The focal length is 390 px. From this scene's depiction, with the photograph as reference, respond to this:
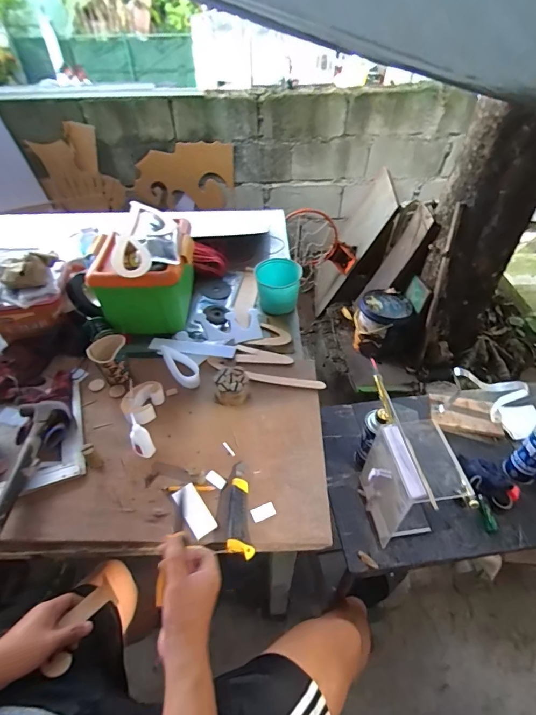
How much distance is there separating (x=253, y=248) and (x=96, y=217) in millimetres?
598

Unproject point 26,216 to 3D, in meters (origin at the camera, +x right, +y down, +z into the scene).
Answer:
(-0.870, -0.509, 1.421)

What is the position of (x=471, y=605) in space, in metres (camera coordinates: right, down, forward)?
(0.636, 0.778, 1.235)

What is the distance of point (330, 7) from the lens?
865mm

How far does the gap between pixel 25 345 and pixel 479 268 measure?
158.2 cm

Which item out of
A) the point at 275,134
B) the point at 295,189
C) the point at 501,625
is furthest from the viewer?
the point at 295,189

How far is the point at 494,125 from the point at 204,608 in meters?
1.623

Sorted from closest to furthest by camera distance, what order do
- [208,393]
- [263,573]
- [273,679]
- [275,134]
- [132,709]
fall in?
1. [132,709]
2. [273,679]
3. [208,393]
4. [263,573]
5. [275,134]

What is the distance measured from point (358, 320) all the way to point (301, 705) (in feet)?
4.748

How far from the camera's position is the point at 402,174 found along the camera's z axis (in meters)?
2.094

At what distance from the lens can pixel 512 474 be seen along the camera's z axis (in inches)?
36.04

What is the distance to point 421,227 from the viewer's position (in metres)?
1.635

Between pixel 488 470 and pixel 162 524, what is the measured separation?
727 millimetres

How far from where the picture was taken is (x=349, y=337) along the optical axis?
1.932 m

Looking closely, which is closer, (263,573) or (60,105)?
(263,573)

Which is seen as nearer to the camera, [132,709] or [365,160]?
[132,709]

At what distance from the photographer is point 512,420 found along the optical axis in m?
1.017

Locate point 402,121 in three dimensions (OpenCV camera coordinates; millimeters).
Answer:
(659, -1159, 1936)

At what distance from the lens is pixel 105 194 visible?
2001 mm

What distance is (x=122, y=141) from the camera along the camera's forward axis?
1803mm

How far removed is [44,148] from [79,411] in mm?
1598

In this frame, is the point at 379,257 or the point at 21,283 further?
the point at 379,257

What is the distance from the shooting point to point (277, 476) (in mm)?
728
